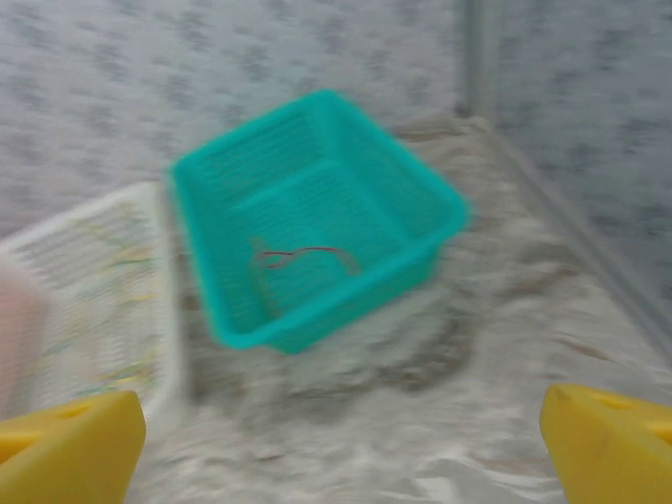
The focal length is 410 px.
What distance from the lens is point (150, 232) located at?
61.0 cm

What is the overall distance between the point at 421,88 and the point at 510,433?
0.525 meters

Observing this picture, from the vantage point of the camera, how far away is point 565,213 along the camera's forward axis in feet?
1.651

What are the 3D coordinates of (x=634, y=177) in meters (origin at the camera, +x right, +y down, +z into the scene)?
(0.307, -0.077, 0.419)

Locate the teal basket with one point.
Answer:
[345,300]

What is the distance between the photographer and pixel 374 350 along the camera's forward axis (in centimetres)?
42.8

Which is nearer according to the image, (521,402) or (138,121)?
(521,402)

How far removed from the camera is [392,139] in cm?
47.7

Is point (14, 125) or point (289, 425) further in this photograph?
point (14, 125)

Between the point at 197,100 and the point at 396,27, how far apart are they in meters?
0.304

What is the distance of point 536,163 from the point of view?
23.05 inches

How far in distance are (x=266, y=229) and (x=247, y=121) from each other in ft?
0.590

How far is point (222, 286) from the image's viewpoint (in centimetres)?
42.0

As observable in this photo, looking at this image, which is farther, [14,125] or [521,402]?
[14,125]

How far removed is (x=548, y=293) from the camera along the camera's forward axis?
42.3 centimetres

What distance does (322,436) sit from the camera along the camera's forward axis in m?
0.385

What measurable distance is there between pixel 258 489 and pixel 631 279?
1.388 ft

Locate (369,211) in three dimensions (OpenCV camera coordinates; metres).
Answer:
(0.043, -0.055, 0.557)
